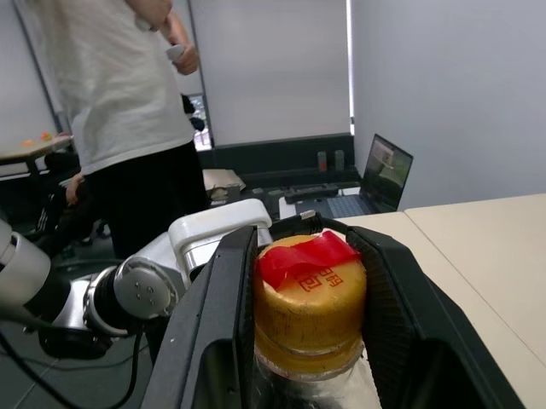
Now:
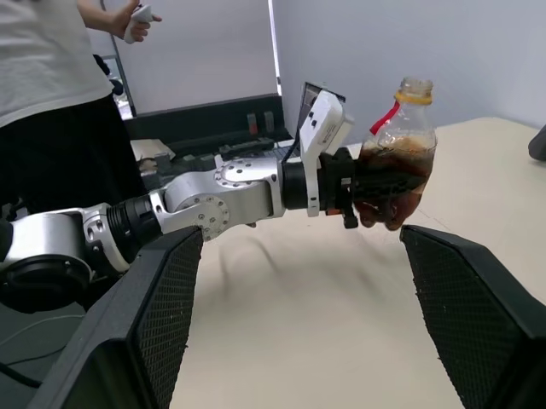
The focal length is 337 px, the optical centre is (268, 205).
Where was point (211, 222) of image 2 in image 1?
hidden
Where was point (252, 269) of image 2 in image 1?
hidden
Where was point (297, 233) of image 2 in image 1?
hidden
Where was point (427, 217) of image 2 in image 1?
[483, 309]
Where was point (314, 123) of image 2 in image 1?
moved
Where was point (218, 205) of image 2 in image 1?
hidden
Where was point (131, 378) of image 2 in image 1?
on the gripper
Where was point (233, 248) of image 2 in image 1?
hidden
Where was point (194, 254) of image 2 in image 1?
on the gripper
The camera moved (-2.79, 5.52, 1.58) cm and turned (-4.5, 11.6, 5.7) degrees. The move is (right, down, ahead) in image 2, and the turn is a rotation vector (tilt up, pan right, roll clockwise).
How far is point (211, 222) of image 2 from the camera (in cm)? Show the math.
Same point in image 1: hidden, so can't triangulate
Estimated depth ~ 31.0 cm
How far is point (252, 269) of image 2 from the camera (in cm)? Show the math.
Same point in image 1: hidden, so can't triangulate
Estimated depth ~ 40.8 cm
